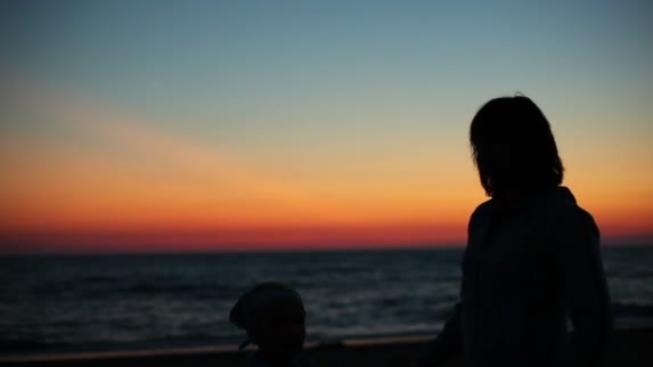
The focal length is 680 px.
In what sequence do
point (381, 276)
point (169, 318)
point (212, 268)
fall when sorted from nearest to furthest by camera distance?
point (169, 318)
point (381, 276)
point (212, 268)

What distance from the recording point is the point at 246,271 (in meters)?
60.4

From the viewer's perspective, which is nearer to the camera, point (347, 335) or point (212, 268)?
point (347, 335)

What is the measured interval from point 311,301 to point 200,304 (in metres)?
5.22

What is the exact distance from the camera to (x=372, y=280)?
46804 millimetres

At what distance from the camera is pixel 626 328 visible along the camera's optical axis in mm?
15615

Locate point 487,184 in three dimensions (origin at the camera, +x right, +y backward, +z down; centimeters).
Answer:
(48, -205, 0)

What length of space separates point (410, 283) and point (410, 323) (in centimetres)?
2313

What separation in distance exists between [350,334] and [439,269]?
42.0m

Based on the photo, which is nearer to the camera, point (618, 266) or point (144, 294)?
point (144, 294)

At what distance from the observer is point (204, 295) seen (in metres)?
34.2

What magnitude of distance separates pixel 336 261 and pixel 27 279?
39043 millimetres

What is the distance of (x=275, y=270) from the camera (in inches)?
2465

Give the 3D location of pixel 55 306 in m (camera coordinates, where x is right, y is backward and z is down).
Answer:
(-11.48, -29.00, 5.19)

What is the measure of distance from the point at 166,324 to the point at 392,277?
30452mm

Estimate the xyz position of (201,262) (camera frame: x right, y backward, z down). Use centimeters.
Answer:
(-1429, -7804, 904)

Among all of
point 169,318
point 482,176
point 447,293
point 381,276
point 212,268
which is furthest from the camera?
point 212,268

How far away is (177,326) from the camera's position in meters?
21.7

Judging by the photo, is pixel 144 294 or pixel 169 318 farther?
pixel 144 294

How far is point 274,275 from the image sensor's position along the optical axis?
57417 millimetres

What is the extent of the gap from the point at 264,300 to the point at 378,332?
55.9ft

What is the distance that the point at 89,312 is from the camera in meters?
25.9

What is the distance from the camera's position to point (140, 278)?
4731 centimetres
